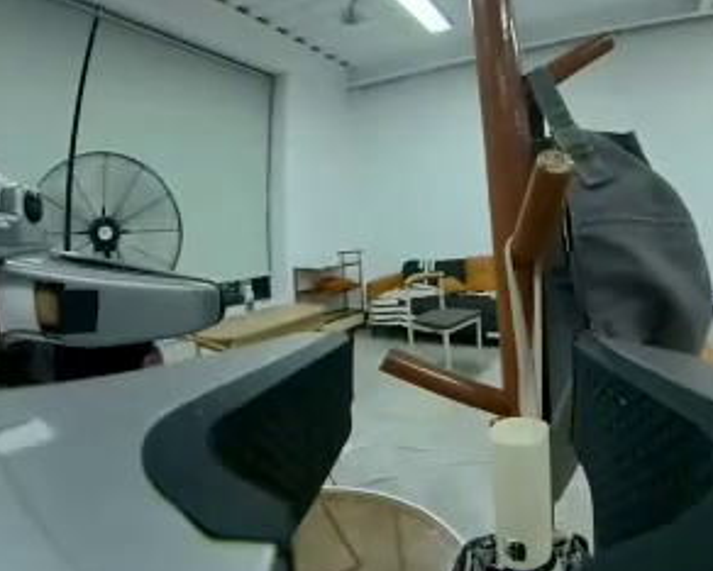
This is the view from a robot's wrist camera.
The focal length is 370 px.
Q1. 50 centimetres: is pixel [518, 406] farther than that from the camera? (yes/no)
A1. No

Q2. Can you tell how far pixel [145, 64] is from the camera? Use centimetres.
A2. 235.8 centimetres

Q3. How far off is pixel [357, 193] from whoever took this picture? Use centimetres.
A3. 403.5 centimetres

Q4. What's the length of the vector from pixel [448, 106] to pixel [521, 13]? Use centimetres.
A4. 117.0 centimetres

